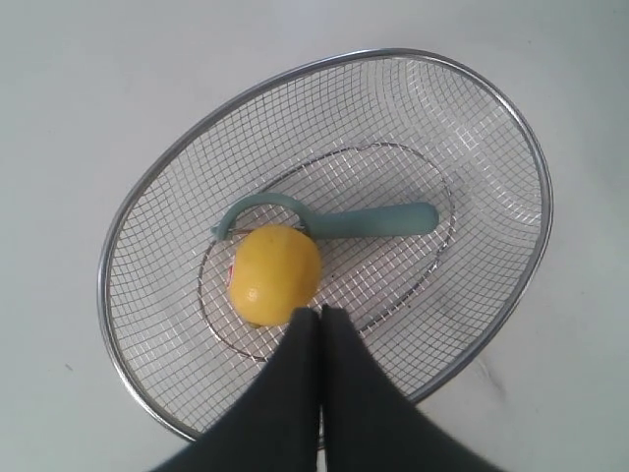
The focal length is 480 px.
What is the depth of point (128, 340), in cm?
32.4
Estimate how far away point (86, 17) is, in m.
0.383
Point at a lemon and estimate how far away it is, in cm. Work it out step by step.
Position in the image: (276, 269)
Edges: (267, 325), (283, 226)
Size in the image = sqrt((283 - 267)^2 + (325 - 226)^2) = 100 px
Physical size ≈ 6.3 cm
Distance from the camera = focal length * physical size / size in the image = 480 * 6.3 / 100 = 30.2 cm
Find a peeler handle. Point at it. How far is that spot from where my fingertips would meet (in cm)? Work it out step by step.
Where the fingertips would meet: at (319, 342), depth ≈ 12.0 cm
Peeler handle: at (411, 218), depth ≈ 35.3 cm
Ahead = object depth - fingertip depth = 35.3 - 12.0 = 23.3 cm
Right of the fingertips ≈ 7.0 cm
Down from the fingertips ≈ -2.8 cm
Straight-line distance = sqrt(ahead^2 + right^2 + down^2) = sqrt(23.3^2 + 7.0^2 + (-2.8)^2) = 24.5 cm
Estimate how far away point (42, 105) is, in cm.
35.8
